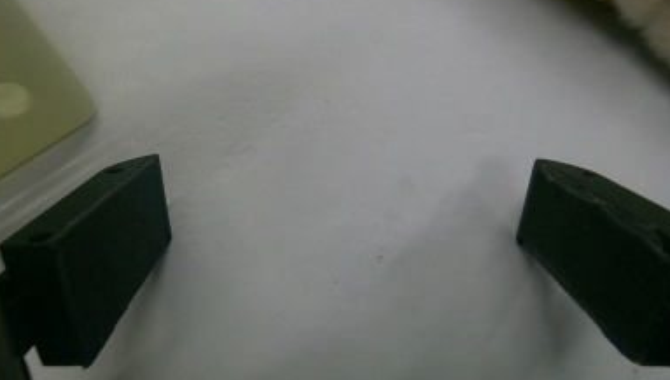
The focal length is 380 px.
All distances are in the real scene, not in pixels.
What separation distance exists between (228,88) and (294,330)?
0.242 feet

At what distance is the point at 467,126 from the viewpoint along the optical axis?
0.115m

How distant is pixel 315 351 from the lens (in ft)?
0.290

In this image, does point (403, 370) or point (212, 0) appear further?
point (212, 0)

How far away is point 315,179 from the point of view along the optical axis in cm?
10.5

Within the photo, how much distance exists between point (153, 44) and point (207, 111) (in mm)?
34

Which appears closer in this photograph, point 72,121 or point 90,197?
point 90,197

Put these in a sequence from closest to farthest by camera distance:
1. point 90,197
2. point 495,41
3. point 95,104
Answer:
1. point 90,197
2. point 95,104
3. point 495,41

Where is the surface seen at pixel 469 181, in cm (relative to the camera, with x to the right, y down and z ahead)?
(3.8, -0.2, 10.8)

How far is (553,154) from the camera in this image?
113mm

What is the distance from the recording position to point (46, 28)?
122mm

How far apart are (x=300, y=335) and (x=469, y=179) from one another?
0.062 metres

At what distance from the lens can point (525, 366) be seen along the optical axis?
9.0 centimetres

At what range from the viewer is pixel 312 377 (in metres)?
0.086

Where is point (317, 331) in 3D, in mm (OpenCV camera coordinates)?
(-4, 33, 90)

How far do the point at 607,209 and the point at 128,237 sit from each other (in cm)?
8.7

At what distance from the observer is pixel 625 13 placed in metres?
0.124

